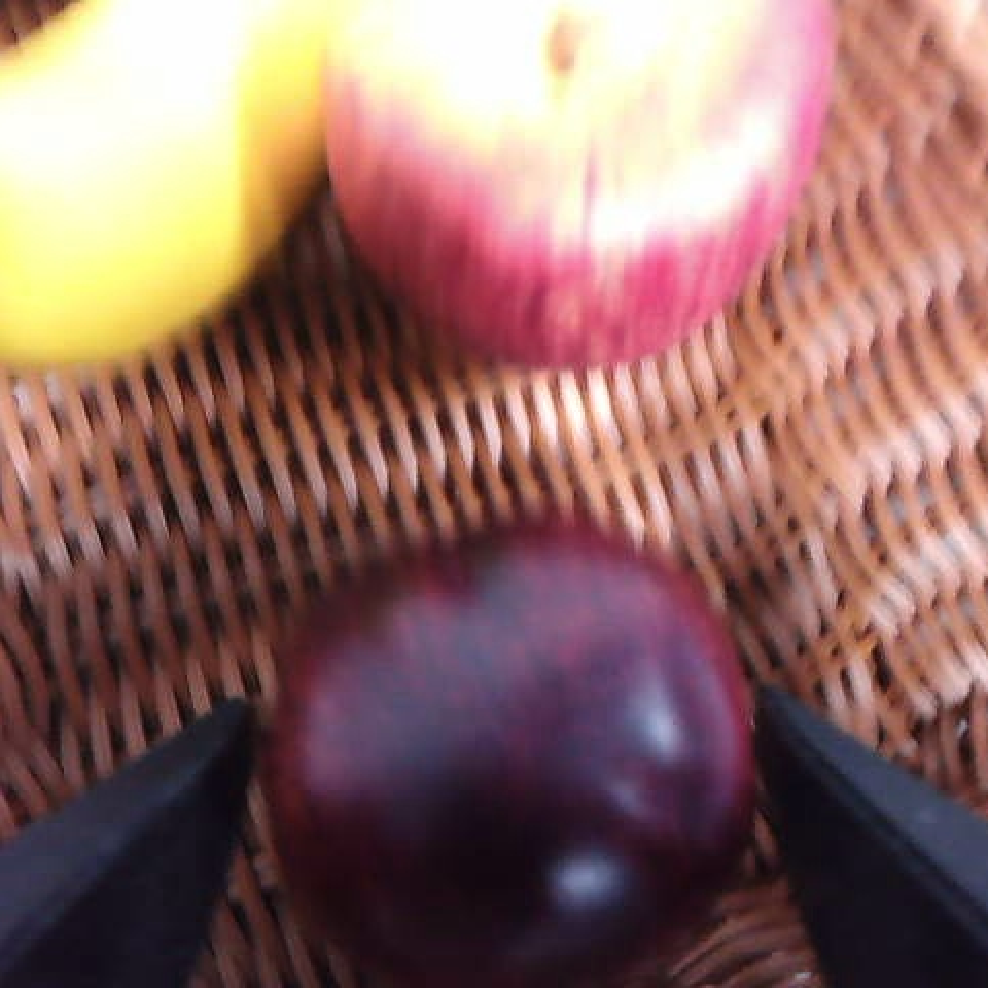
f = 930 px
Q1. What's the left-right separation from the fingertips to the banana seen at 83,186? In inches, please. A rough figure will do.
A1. Should be 2 in left.

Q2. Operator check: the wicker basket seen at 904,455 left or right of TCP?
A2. The answer is right.

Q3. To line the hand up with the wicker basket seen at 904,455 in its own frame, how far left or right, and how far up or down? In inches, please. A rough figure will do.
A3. Move 2 in right and 1 in up.

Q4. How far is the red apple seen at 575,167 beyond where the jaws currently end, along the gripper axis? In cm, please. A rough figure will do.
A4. Estimated 1 cm.

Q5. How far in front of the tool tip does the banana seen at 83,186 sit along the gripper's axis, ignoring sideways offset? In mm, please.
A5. About 9 mm, forward only.

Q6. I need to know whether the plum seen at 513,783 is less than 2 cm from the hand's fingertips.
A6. No

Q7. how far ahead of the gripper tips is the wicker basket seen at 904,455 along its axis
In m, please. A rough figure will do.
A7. Still 0.04 m.

